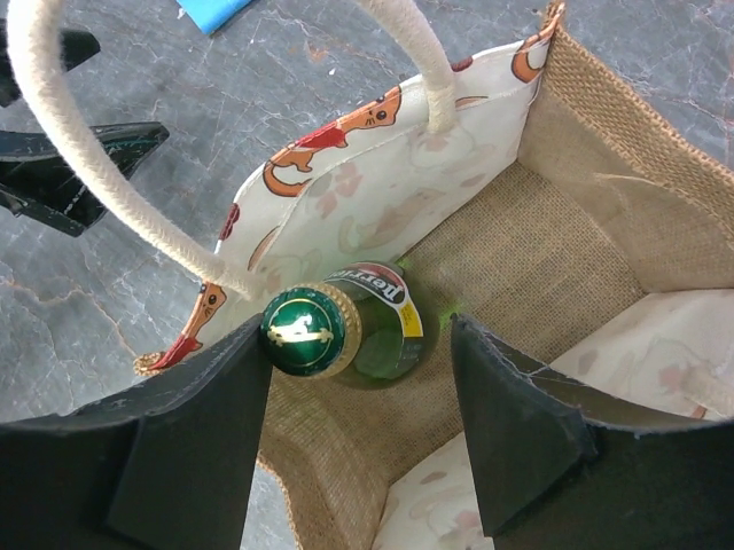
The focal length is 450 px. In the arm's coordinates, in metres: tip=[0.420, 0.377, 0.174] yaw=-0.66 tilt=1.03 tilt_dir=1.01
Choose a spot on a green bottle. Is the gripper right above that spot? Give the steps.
Green bottle: at (358, 329)
Going straight down, the gripper lands at: (361, 327)
Offset right in the picture: about 0.001 m
Offset up in the picture: about -0.002 m
Picture right, in the arm's axes = (cos(yaw), sin(yaw)) = (cos(-0.66), sin(-0.66)) = (0.790, -0.613)
Picture up, in the arm's axes = (-sin(yaw), cos(yaw)) = (0.613, 0.790)
Move = offset right * picture right + offset up * picture up = 0.001 * (0.790, -0.613) + (-0.002) * (0.613, 0.790) = (0.000, -0.002) m
New position = tip + move = (0.420, 0.377) + (0.000, -0.002) = (0.420, 0.375) m
Length of the move = sqrt(0.000^2 + (-0.002)^2) = 0.002 m
Lined up (within 0.02 m)? 0.002 < 0.02, so yes
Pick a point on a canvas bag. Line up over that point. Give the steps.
Canvas bag: at (610, 212)
Going straight down, the gripper lands at: (361, 327)
Offset right in the picture: about 0.119 m
Offset up in the picture: about 0.062 m
Picture right, in the arm's axes = (cos(yaw), sin(yaw)) = (cos(-0.66), sin(-0.66)) = (0.790, -0.613)
Picture up, in the arm's axes = (-sin(yaw), cos(yaw)) = (0.613, 0.790)
Move = offset right * picture right + offset up * picture up = 0.119 * (0.790, -0.613) + 0.062 * (0.613, 0.790) = (0.132, -0.024) m
New position = tip + move = (0.420, 0.377) + (0.132, -0.024) = (0.552, 0.353) m
Length of the move = sqrt(0.132^2 + (-0.024)^2) = 0.134 m
Lined up already (within 0.02 m)? 0.134 >= 0.02, so no
